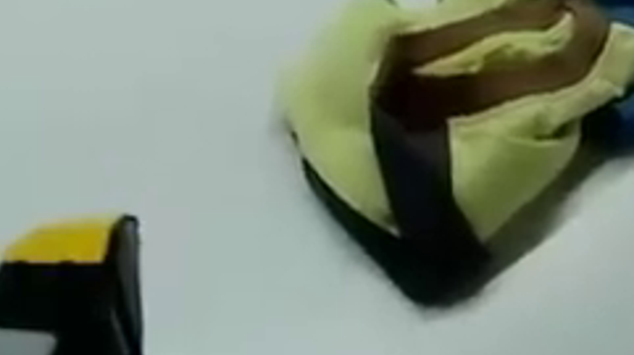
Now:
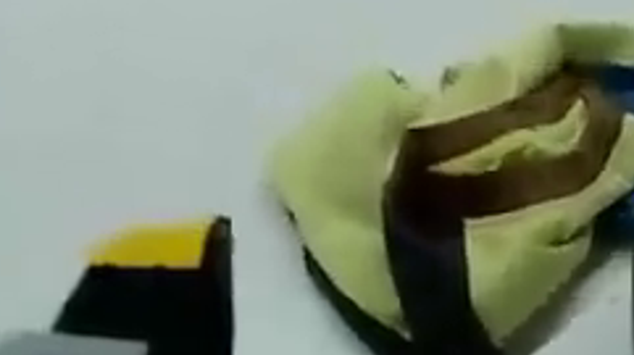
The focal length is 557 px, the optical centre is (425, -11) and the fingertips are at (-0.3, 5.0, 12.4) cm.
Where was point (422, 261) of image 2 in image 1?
[406, 159]
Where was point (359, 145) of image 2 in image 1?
[352, 60]
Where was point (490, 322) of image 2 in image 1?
[474, 216]
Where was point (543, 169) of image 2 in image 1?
[526, 70]
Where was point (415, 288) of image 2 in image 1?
[400, 186]
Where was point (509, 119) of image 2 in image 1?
[493, 27]
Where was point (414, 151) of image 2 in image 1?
[398, 56]
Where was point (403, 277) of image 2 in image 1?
[390, 175]
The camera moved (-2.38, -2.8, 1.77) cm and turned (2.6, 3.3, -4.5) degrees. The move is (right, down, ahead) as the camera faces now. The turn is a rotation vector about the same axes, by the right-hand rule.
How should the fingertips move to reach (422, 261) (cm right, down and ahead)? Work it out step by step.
Match in image 1: (406, 159)
Lens distortion: too large to triangulate
Depth ≈ 19.2 cm
Right of the camera ≈ -0.1 cm
Down from the camera ≈ 10.3 cm
From the fingertips = (right, down, depth) - fingertips = (-0.1, 10.3, 19.2) - (-0.3, 5.0, 12.4) = (0.2, 5.3, 6.8) cm
Between the fingers? no
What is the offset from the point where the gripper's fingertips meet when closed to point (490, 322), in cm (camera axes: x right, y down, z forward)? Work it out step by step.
Match in image 1: (474, 216)
Lens distortion: too large to triangulate
Depth ≈ 18.3 cm
Right of the camera ≈ 2.5 cm
Down from the camera ≈ 12.6 cm
From the fingertips = (right, down, depth) - fingertips = (2.5, 12.6, 18.3) - (-0.3, 5.0, 12.4) = (2.8, 7.6, 5.9) cm
Between the fingers? no
